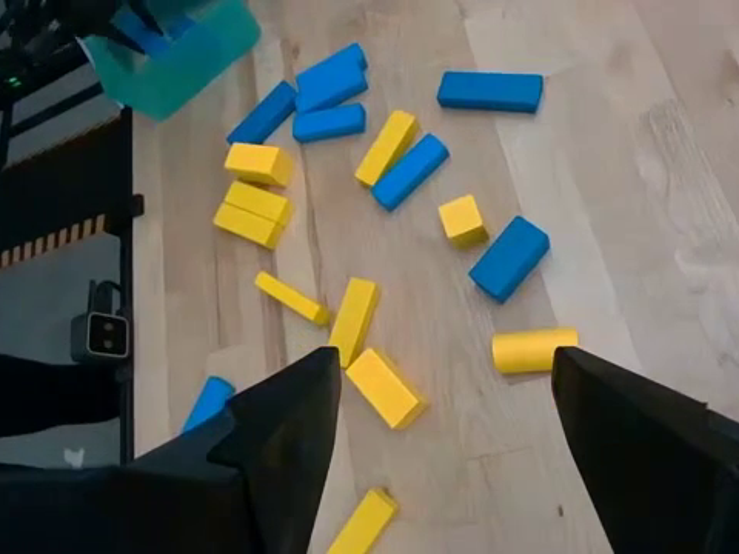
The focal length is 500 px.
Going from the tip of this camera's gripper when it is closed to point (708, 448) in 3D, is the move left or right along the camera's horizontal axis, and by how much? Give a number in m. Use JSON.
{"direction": "right", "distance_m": 0.024}

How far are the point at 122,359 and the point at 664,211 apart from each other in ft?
1.688

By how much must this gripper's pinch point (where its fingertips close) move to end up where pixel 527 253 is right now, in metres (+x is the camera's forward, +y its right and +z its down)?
(0.257, 0.100, -0.037)

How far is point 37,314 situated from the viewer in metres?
1.884

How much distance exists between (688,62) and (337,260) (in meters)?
0.335

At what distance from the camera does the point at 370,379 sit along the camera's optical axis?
38.8 cm

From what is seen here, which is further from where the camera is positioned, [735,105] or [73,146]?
[73,146]

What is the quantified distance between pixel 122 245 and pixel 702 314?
1.896ft

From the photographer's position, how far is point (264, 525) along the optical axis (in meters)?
0.064

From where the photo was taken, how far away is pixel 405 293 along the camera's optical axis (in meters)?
0.426

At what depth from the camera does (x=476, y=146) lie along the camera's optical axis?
1.430ft

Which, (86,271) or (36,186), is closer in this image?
(86,271)

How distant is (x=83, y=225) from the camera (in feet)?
6.300

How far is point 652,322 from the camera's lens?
341 mm

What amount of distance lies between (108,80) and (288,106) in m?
0.226

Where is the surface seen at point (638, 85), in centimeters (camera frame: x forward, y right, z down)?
(39.1, 22.0, -15.7)

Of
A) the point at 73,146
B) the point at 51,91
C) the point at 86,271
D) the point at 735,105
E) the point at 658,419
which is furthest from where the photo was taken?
the point at 51,91

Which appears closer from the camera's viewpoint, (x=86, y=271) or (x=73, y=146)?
(x=86, y=271)

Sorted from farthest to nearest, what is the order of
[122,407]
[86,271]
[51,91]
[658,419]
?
[51,91], [86,271], [122,407], [658,419]

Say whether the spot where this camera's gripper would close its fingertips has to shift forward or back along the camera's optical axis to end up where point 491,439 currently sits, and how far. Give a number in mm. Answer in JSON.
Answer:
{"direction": "forward", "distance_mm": 257}

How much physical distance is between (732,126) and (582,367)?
1.227ft

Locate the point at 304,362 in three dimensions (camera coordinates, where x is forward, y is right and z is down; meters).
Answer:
(0.096, -0.012, 0.016)

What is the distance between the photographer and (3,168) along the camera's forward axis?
2.257 m

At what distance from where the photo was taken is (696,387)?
1.047ft

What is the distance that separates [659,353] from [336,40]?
44.1 centimetres

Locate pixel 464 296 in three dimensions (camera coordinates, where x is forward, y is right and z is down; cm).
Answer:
(40.4, 7.8, 1.6)

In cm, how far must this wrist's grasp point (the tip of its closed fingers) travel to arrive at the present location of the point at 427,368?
29.9
